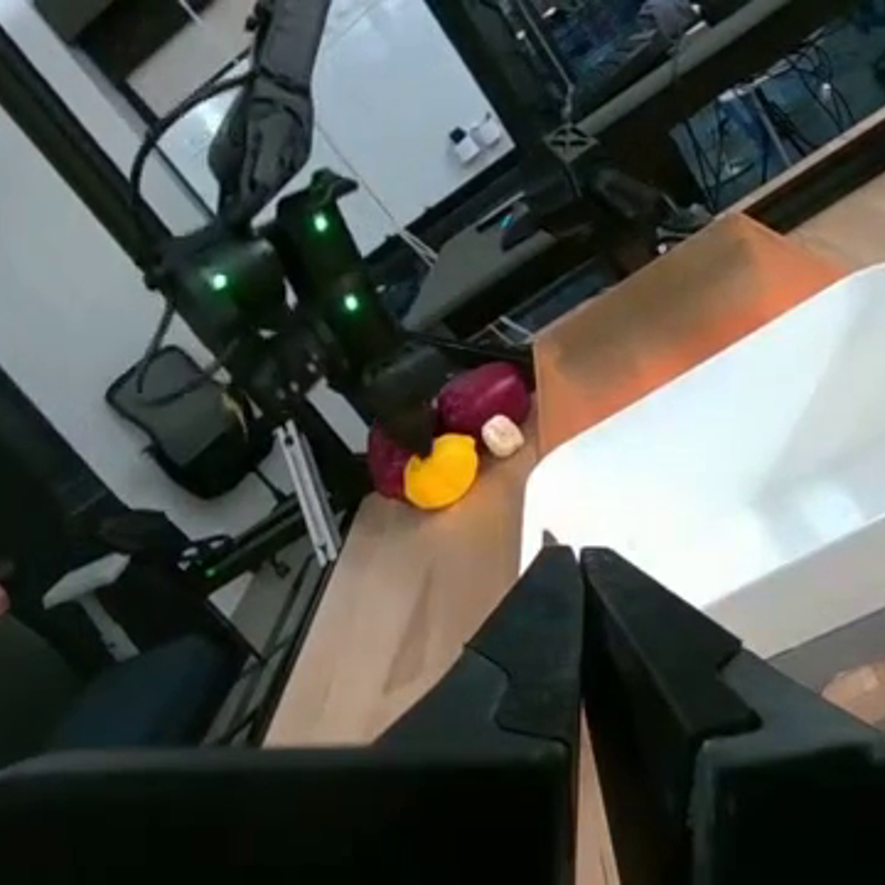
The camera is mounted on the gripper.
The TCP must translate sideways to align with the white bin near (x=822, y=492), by 5 in right.
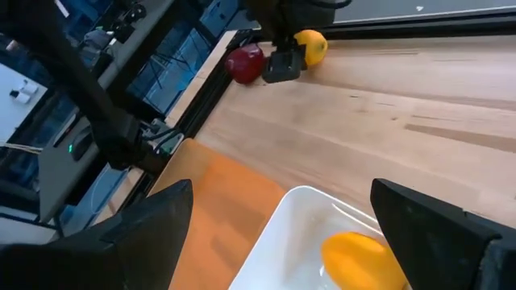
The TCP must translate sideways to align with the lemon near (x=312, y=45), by 3 in right.
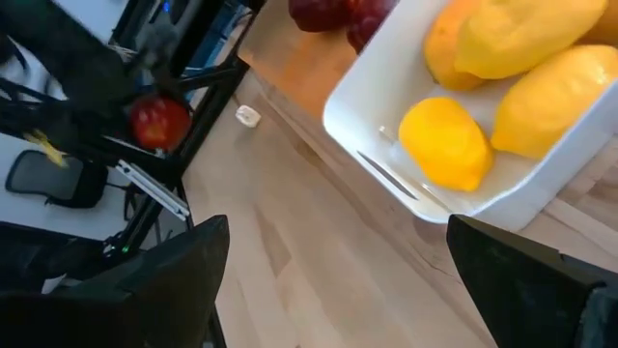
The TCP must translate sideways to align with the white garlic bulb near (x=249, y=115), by 4 in left.
